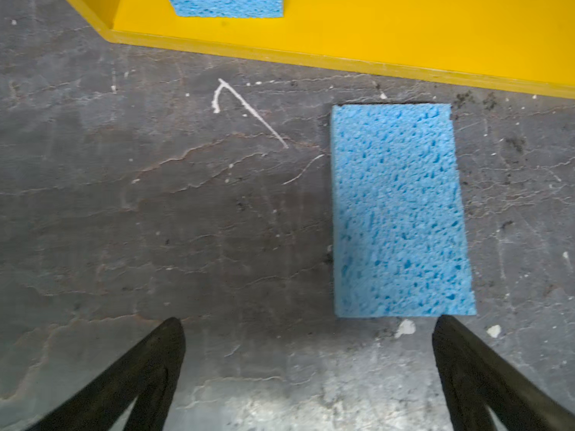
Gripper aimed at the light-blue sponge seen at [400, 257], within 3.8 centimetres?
No.
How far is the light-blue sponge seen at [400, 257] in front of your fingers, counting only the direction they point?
The light-blue sponge seen at [400, 257] is 5.2 centimetres ahead.
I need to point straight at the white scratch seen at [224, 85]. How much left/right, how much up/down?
It needs 5.9 centimetres left and 6.7 centimetres up.
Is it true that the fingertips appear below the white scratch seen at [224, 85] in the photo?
Yes.
